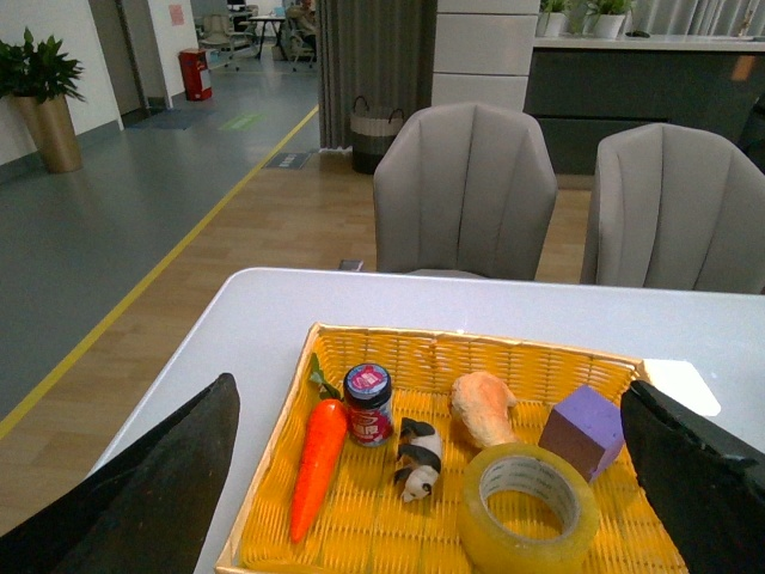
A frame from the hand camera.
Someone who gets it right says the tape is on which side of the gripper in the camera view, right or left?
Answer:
Right.
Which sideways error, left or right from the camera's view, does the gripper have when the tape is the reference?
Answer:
Left.
